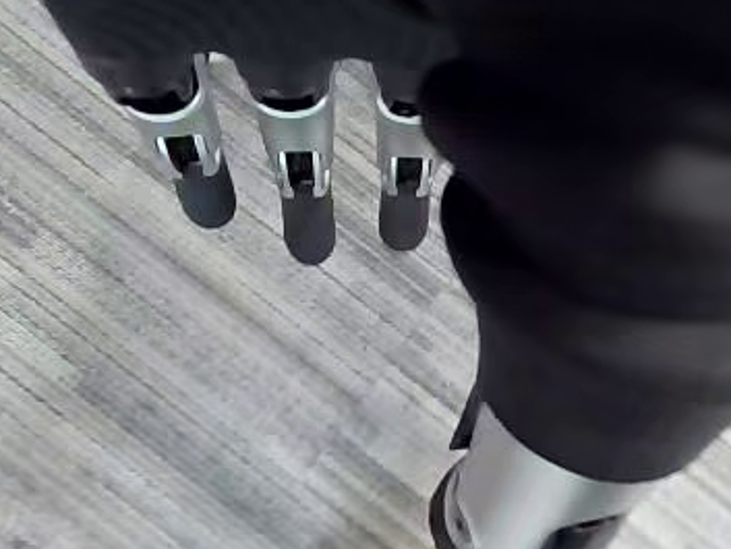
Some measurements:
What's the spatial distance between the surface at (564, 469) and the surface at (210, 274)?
About 551 mm
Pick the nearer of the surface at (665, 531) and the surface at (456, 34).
The surface at (456, 34)
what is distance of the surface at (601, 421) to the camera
About 94 mm
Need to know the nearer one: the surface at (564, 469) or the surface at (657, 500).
The surface at (564, 469)
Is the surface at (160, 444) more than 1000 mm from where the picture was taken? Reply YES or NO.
NO
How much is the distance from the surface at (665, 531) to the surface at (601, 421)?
About 665 mm
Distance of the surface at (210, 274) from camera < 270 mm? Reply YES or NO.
NO
